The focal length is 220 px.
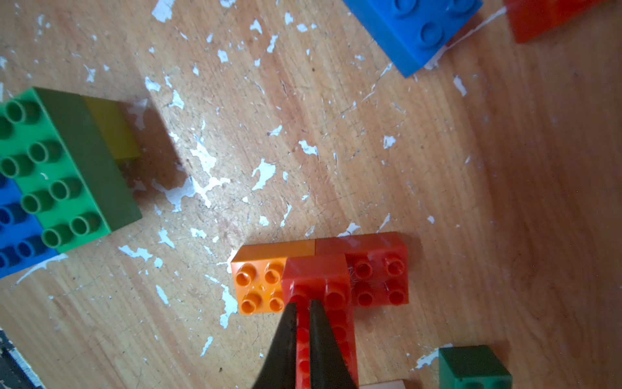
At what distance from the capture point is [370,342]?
0.149 m

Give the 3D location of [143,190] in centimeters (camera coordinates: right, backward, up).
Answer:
(-10.2, -13.8, 0.0)

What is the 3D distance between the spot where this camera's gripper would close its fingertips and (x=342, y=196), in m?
0.063

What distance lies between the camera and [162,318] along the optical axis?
0.156 m

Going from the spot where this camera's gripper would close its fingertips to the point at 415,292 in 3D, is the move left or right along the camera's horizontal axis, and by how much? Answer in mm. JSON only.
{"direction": "right", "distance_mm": 71}

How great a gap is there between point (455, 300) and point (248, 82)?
178mm

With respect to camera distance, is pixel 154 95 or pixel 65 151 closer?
pixel 65 151

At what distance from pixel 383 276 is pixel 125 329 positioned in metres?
0.186

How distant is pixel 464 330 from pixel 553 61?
152 mm

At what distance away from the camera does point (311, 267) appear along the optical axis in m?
0.105

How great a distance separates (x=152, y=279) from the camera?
0.493ft

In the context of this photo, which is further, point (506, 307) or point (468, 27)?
point (506, 307)

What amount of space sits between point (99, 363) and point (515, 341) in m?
0.299

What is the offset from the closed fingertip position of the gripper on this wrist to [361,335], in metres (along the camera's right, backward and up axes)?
(0.038, -0.053, -0.042)

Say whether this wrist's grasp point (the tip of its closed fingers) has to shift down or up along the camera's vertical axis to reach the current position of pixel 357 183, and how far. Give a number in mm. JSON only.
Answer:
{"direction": "up", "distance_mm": 54}

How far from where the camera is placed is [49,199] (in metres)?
0.098

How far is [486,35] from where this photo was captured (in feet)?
0.365

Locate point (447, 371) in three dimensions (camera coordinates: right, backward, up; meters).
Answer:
(0.091, -0.139, -0.107)

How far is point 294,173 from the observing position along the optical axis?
0.130 m

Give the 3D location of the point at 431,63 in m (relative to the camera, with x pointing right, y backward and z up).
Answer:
(0.067, -0.115, 0.062)

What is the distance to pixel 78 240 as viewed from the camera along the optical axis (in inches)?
4.04

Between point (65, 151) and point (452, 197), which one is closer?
point (65, 151)

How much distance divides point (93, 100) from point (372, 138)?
0.150m

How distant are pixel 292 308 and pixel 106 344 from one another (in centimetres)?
17.4

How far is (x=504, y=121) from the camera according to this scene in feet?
0.388
